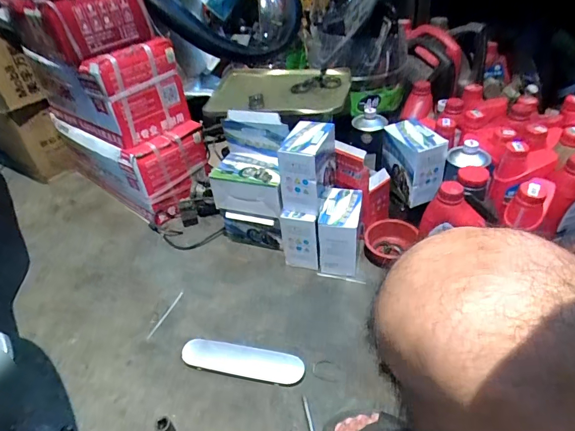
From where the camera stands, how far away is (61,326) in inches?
32.68

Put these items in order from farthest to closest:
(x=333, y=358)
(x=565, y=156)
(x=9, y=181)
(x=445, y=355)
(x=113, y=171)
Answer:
1. (x=9, y=181)
2. (x=113, y=171)
3. (x=565, y=156)
4. (x=333, y=358)
5. (x=445, y=355)

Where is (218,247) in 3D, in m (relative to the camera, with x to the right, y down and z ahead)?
(-0.171, 0.081, 1.000)

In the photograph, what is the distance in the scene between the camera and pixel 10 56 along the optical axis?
1109 millimetres

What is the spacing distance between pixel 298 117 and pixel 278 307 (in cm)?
39.4

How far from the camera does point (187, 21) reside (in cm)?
109.4

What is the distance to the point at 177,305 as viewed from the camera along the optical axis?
0.85 meters

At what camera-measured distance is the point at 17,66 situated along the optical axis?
113.8 centimetres

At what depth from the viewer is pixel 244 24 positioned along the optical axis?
4.201 feet

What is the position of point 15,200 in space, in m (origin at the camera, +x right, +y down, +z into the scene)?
(-0.861, -0.049, 1.270)

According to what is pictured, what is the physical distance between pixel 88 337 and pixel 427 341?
80.0 centimetres

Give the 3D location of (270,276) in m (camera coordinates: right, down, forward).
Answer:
(-0.037, 0.136, 0.896)

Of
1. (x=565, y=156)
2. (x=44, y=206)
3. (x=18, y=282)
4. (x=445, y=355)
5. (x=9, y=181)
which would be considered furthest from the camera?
(x=9, y=181)

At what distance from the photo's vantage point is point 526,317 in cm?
17.2

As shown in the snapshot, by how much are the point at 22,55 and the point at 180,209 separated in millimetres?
621

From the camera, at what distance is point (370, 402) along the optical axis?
64.7 centimetres

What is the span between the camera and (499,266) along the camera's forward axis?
18.9 centimetres

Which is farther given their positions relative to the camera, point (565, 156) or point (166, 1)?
point (166, 1)

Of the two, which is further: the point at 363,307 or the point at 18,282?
the point at 18,282

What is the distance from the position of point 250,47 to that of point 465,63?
683mm

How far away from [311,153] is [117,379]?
53.8cm

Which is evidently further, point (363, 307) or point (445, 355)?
point (363, 307)

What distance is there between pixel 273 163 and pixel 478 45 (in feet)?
2.90
